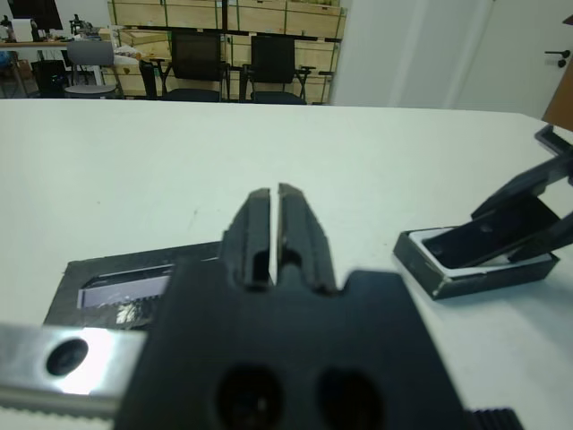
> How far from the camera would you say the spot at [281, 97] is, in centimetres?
207.7 cm.
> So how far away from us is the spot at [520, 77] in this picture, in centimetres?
183.4 cm.
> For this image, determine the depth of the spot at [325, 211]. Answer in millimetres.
252 mm.
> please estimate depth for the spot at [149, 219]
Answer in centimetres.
22.6 cm.
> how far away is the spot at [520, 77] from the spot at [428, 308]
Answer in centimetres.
259.8 cm.
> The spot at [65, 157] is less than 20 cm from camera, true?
No.
